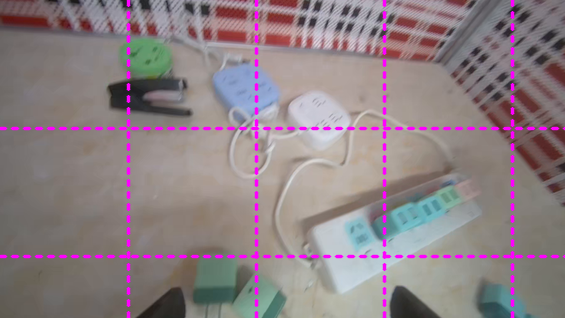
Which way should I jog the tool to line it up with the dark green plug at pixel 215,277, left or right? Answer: left
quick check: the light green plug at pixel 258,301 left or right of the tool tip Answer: left
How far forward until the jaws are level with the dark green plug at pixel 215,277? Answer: 3.7 in
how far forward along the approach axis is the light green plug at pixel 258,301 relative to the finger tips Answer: 3.2 in
